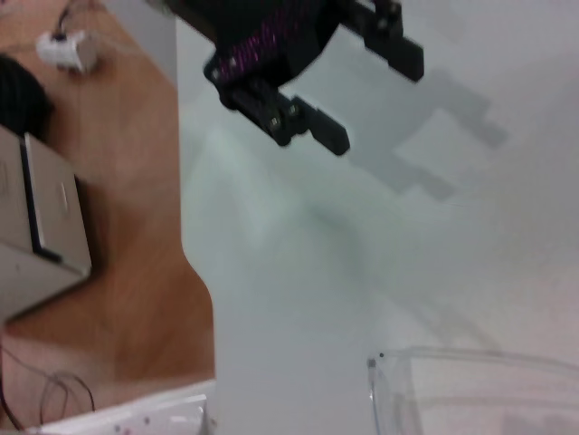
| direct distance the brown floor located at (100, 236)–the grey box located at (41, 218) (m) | 0.22 |
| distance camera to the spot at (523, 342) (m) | 0.33 |
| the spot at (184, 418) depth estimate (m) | 0.78 |
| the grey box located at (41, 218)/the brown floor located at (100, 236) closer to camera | grey box |
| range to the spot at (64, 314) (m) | 1.37 |
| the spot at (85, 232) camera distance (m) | 1.43 |
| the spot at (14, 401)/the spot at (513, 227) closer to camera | spot at (513, 227) |
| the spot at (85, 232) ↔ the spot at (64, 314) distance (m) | 0.21 |
